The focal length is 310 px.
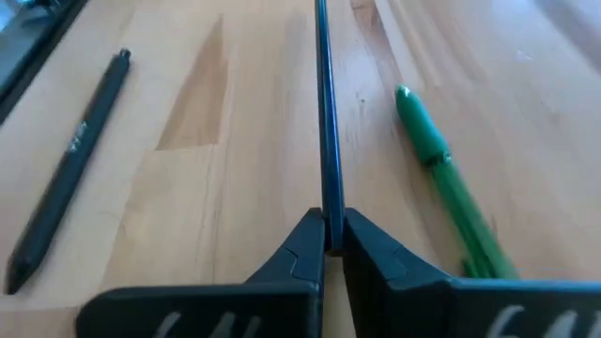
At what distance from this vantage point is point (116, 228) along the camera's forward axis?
0.416 ft

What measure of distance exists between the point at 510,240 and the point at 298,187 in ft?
0.258

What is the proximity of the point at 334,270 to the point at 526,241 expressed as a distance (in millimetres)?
66

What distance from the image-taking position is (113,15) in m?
0.236

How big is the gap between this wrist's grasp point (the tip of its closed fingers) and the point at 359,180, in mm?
24

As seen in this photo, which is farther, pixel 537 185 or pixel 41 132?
pixel 41 132

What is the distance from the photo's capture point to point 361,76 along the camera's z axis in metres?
0.159

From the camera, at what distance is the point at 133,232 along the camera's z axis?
0.125 meters

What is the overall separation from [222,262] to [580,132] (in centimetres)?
15.3

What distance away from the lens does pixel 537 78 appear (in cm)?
14.3

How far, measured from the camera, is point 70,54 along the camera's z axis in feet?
0.690

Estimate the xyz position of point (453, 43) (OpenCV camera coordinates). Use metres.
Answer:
(0.080, -0.069, 0.165)

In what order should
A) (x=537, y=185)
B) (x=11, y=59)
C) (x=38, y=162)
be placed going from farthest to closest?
(x=11, y=59) → (x=38, y=162) → (x=537, y=185)

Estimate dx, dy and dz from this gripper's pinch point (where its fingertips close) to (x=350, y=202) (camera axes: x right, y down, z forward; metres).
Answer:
(0.007, -0.006, 0.010)

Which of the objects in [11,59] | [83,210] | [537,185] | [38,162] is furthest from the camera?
[11,59]

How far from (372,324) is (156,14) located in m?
0.255

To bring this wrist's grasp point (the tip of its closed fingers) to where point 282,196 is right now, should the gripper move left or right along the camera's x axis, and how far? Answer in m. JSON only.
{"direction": "left", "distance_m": 0.020}

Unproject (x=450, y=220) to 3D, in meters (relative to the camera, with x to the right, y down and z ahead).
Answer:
(0.052, 0.018, 0.110)

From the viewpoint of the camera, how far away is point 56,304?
112 mm

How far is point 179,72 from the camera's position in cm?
18.2

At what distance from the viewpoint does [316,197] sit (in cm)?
12.3

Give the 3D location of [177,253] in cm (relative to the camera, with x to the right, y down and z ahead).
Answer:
(-5.0, 3.2, 11.7)

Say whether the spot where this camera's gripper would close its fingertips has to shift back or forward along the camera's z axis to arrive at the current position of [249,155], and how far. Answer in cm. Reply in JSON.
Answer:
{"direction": "forward", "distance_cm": 3.1}

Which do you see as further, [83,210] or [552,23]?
[552,23]

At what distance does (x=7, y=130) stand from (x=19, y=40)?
10.4 cm

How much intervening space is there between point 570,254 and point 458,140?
5.5 centimetres

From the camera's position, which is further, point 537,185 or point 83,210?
point 83,210
